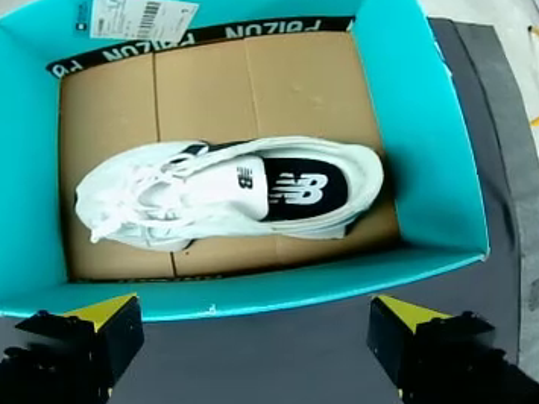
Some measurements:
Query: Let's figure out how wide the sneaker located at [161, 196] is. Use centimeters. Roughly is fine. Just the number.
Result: 7
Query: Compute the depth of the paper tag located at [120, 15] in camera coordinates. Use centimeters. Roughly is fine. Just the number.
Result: 28
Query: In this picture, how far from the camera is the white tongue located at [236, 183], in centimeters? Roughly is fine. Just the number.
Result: 25
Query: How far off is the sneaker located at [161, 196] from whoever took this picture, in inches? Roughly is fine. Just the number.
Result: 10
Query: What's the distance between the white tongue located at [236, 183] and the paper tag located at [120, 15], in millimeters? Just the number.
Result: 214
